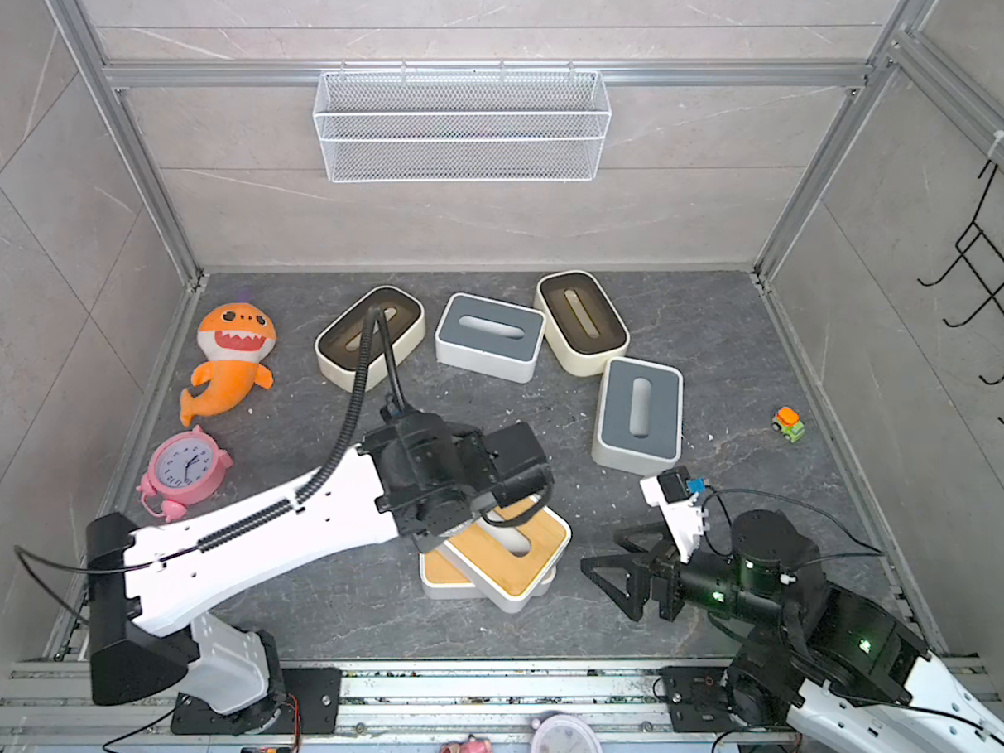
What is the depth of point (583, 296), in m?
1.117
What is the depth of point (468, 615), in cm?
81.6
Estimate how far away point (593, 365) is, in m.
1.031
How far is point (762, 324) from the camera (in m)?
1.155
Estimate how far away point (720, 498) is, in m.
0.646
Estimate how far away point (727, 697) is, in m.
0.740
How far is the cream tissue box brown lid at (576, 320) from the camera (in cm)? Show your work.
Edges: (544, 341), (609, 298)
Physical size ≈ 14.6 cm
Size in pixels = √((609 − 544)² + (341 − 298)²) = 78 px
Focal length ≈ 600 px
Distance from the camera = focal length × physical size ÷ size in pixels = 600 × 14.6 ÷ 78 = 112.3 cm
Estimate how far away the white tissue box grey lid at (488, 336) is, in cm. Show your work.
Edges: (435, 325), (541, 348)
Physical size ≈ 18.9 cm
Size in pixels = √((541 − 435)² + (348 − 325)²) = 108 px
Distance from the camera = focal length × physical size ÷ size in pixels = 600 × 18.9 ÷ 108 = 105.0 cm
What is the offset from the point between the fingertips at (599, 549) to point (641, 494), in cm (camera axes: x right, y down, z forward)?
3.3, -7.9, -5.1
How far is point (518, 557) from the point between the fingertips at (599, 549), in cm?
10.5
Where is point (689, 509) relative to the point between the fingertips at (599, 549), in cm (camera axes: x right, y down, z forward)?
7.9, -6.8, -6.7
